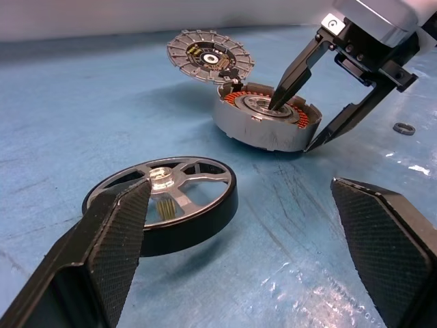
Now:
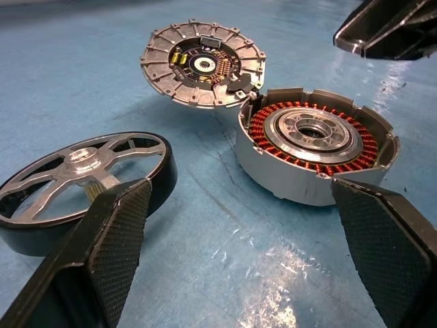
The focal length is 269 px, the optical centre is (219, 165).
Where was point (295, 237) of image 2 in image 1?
[345, 281]
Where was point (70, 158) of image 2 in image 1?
[149, 174]
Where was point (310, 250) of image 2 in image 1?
[359, 297]
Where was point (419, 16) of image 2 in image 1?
out of view
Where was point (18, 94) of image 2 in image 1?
[103, 112]
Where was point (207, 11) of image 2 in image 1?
[271, 49]
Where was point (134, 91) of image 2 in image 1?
[200, 119]
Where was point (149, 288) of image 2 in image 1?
[202, 302]
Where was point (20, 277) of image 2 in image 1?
hidden
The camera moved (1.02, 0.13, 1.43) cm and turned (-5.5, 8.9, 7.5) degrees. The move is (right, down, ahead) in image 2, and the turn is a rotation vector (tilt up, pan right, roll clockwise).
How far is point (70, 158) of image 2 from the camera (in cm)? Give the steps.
Match in image 1: (149, 174)
Lens distortion: small
Without the rotation = (149, 174) rotated by (5.5, -8.9, -7.5) degrees = (102, 160)
Parallax in x = 102 - 70 = 32 px
Pixels from centre = 102 - 219 = -117 px
Depth = (focal length * move right - pixels from centre * move ahead) / parallax = (269 * 1.02 - (-117) * 1.43) / 32 = (274.38 - (-167.31)) / 32 = 441.69 / 32 = 13.8 cm
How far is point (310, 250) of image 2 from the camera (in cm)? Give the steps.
Match in image 1: (359, 297)
Lens distortion: small
Without the rotation = (359, 297) rotated by (5.5, -8.9, -7.5) degrees = (318, 244)
Parallax in x = 318 - 310 = 8 px, too small to triangulate
Depth by eye ≈ 13.4 cm
